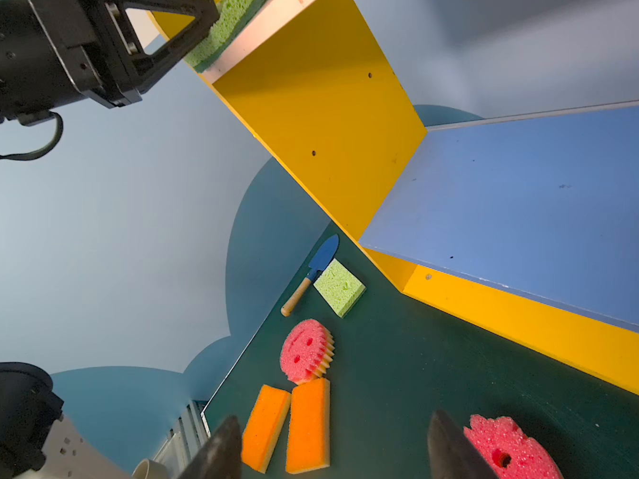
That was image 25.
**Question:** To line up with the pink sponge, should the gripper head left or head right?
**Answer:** right

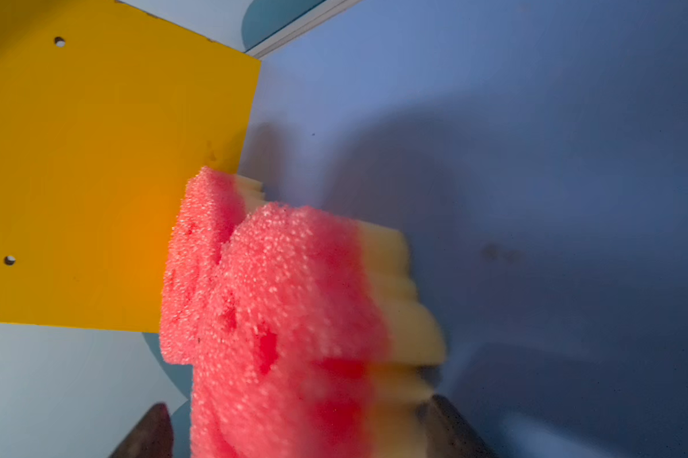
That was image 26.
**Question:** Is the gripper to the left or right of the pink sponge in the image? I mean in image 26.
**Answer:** right

